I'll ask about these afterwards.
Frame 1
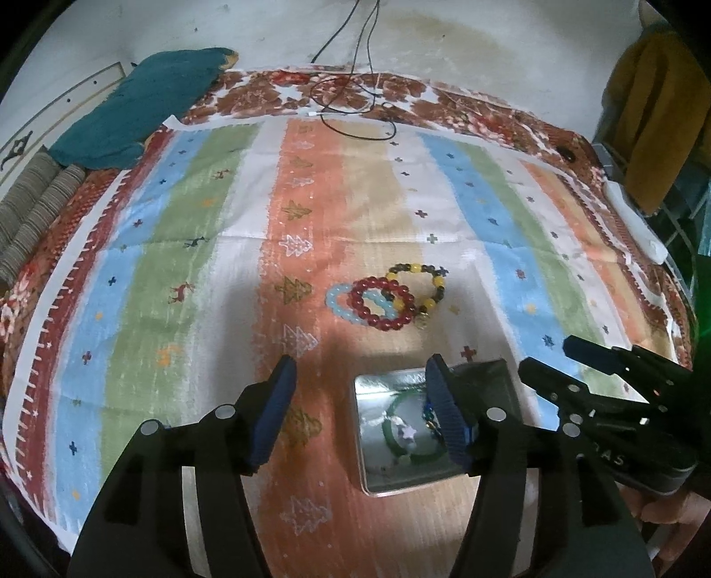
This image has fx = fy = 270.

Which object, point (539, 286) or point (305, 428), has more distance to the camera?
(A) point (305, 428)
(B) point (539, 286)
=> B
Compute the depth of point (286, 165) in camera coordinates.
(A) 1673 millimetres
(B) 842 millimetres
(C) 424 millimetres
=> C
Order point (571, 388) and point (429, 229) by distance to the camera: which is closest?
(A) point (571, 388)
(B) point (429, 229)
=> A
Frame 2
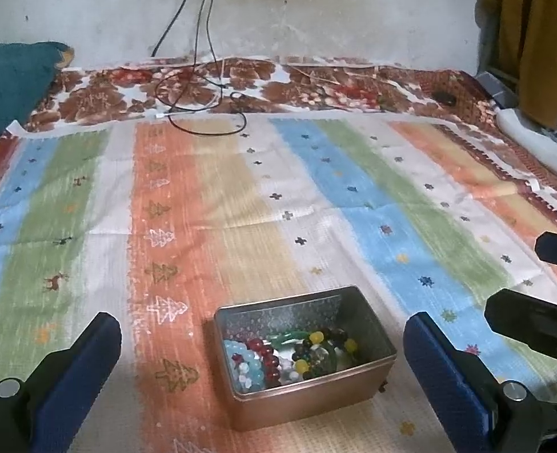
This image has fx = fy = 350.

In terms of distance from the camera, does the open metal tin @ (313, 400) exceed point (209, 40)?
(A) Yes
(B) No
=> B
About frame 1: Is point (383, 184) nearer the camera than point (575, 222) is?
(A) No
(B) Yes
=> B
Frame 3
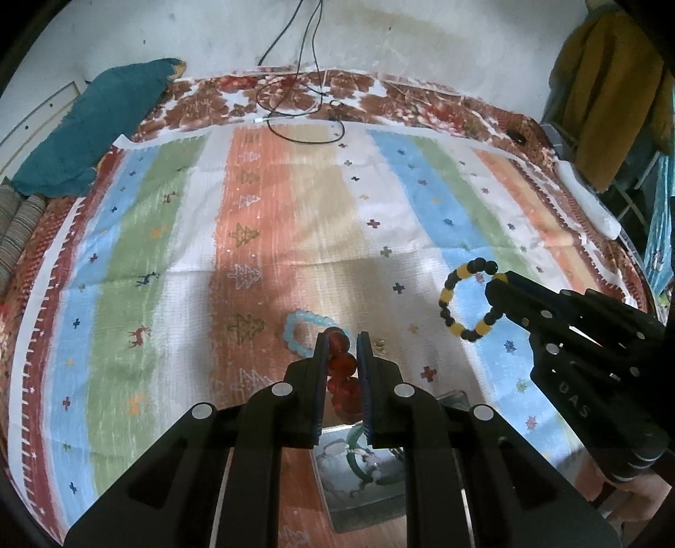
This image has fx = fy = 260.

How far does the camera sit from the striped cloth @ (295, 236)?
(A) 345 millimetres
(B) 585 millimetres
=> A
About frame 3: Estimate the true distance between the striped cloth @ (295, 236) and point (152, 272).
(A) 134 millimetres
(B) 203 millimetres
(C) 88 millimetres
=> B
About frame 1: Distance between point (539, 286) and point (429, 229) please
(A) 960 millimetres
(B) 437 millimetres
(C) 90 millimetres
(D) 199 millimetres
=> D
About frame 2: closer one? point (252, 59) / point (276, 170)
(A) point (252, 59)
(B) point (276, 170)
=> B
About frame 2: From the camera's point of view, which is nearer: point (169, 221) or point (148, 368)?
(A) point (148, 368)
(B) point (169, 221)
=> A
